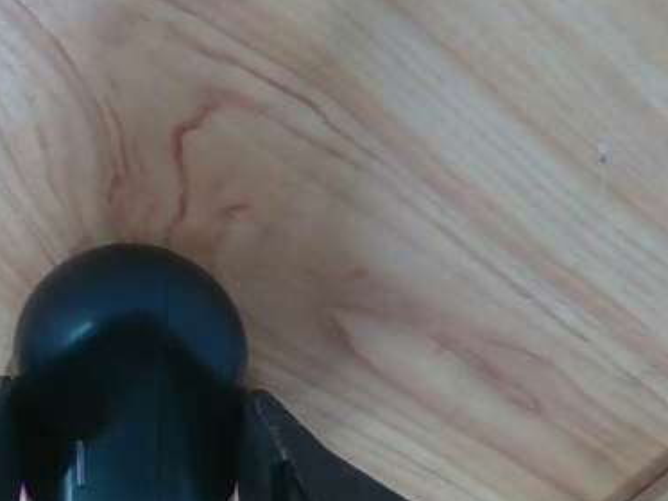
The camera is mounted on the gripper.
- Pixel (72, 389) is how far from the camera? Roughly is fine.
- 12 centimeters
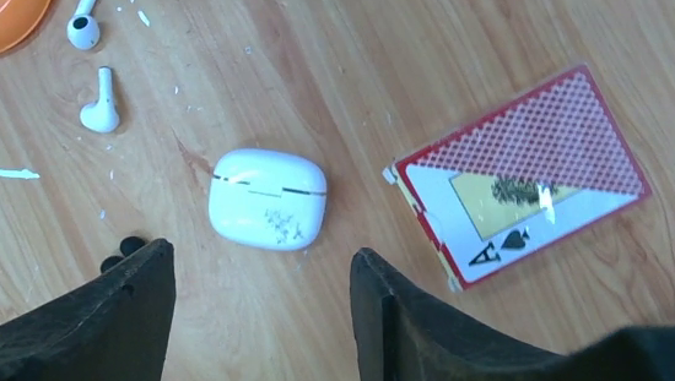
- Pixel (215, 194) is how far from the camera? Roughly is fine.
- 24 centimeters
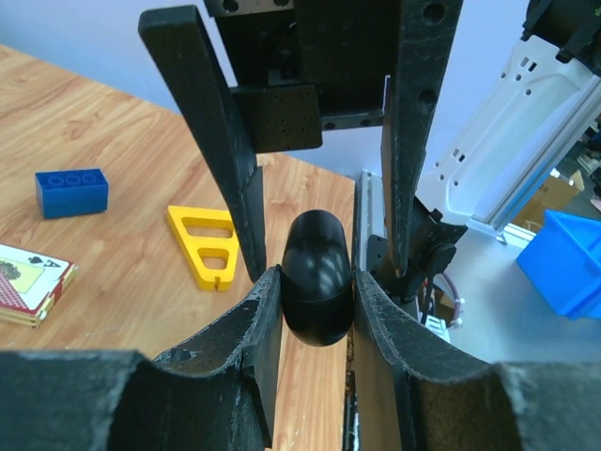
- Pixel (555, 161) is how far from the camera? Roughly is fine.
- 72 centimeters
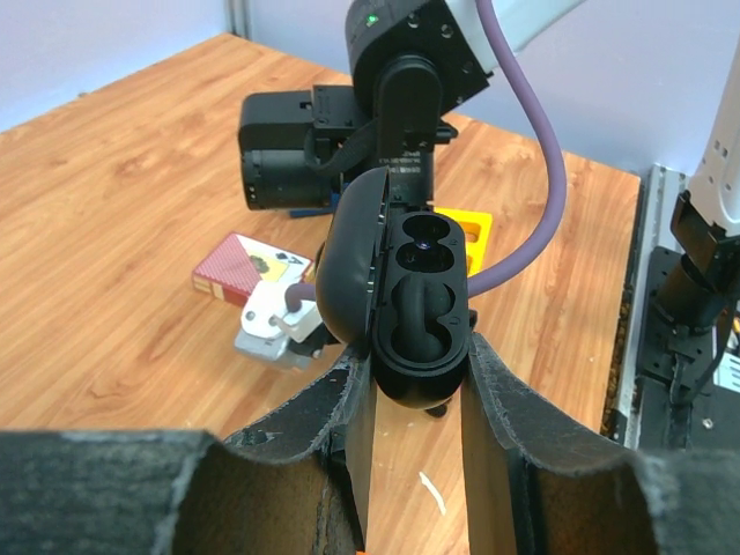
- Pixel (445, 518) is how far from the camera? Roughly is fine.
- 35 centimeters
